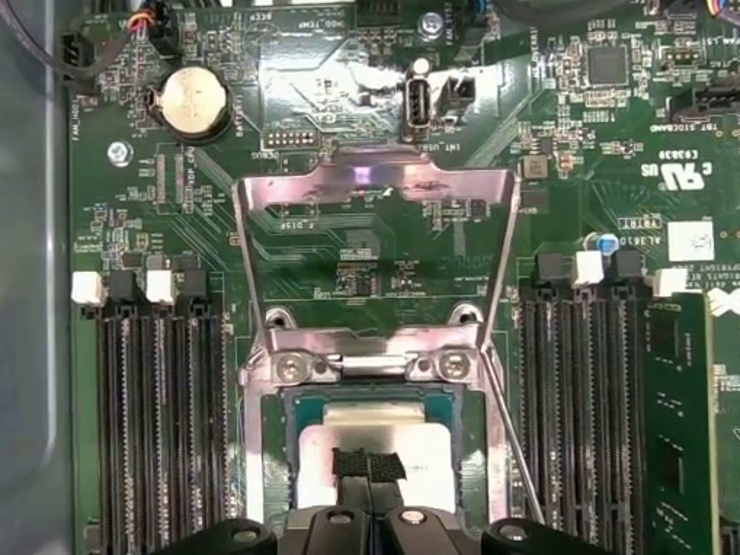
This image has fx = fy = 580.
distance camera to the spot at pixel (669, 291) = 6.1 inches
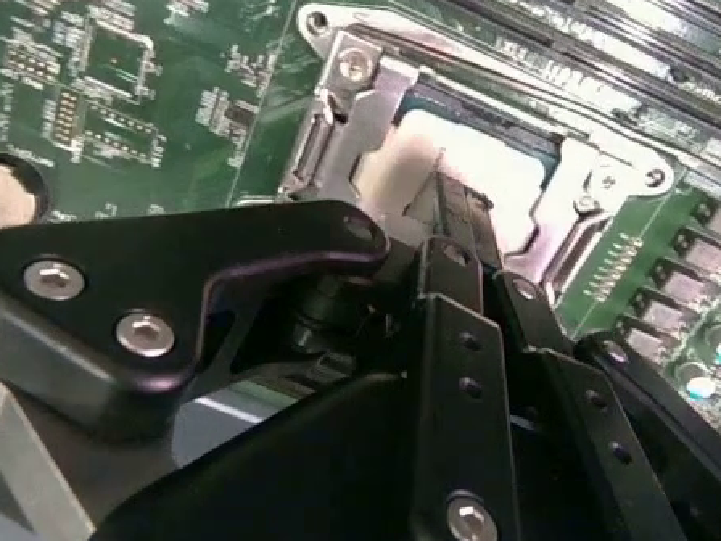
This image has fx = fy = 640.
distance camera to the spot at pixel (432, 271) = 4.3 inches
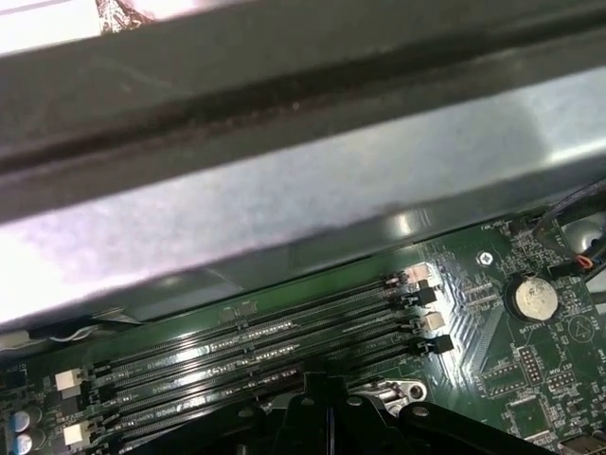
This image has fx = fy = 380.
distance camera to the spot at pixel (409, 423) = 4.2 inches
